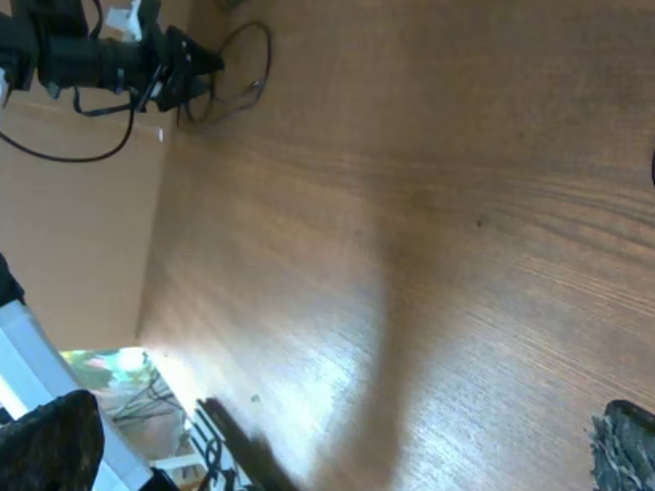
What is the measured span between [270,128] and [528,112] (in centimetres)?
35.7

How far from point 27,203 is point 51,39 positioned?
0.386 meters

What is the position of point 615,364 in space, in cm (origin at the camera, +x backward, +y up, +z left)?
(-27.8, -6.6, -16.0)

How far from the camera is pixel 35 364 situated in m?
0.437

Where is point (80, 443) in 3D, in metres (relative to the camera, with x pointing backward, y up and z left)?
(-0.091, -0.034, 0.042)

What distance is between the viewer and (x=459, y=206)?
377mm

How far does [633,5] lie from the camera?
283mm

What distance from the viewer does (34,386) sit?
43.3 centimetres

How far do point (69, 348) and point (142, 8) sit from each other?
1.983 ft

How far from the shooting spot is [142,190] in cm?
92.8

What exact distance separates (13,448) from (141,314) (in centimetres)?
94.6

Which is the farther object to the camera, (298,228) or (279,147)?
(279,147)

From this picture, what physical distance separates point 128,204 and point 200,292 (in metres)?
0.273

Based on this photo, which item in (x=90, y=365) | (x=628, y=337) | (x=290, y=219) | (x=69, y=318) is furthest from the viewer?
(x=90, y=365)

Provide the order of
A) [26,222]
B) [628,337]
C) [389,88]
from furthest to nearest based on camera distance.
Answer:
[26,222]
[389,88]
[628,337]

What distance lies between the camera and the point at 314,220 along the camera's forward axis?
1.744 feet

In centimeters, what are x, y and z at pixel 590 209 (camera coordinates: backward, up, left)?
(-29.6, 2.1, -15.5)

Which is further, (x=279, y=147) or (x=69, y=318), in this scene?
(x=69, y=318)

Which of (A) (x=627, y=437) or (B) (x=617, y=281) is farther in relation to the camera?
(B) (x=617, y=281)

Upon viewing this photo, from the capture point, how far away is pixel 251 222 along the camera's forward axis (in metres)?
0.644

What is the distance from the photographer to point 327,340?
1.633ft

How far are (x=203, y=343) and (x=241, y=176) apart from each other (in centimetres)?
24.0

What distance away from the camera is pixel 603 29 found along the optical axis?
11.70 inches
